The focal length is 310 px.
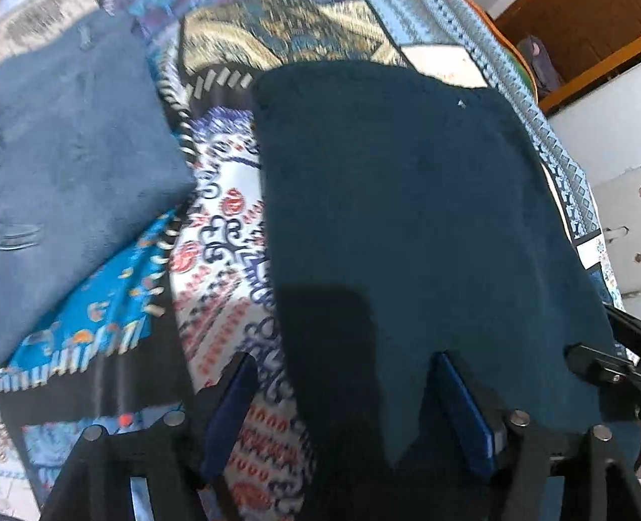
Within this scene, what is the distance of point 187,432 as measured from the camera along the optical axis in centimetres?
6.9

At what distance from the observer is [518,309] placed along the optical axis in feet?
0.433

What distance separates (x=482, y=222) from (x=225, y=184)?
0.138 m

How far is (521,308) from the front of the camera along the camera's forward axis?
13.3 centimetres

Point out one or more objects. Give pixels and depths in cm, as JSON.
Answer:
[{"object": "dark teal pants", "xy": [406, 215], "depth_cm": 14.0}, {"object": "patchwork quilt", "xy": [226, 266], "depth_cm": 14.2}]

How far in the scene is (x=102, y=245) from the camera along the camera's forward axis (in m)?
0.130

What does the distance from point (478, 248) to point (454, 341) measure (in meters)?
0.051

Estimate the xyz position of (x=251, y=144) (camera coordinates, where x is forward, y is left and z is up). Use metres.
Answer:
(0.173, 0.042, 0.069)

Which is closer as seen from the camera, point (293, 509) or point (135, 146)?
point (293, 509)

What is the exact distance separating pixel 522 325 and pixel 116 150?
23.6cm

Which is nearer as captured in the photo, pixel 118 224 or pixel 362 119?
pixel 118 224

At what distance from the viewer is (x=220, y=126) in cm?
17.1

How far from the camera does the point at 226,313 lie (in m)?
0.134

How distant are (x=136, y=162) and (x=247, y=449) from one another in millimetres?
147

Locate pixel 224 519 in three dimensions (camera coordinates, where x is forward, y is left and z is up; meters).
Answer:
(0.095, 0.046, -0.112)

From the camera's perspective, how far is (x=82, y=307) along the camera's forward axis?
0.124m

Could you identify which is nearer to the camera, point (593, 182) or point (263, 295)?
point (263, 295)

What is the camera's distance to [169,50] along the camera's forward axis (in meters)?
0.177
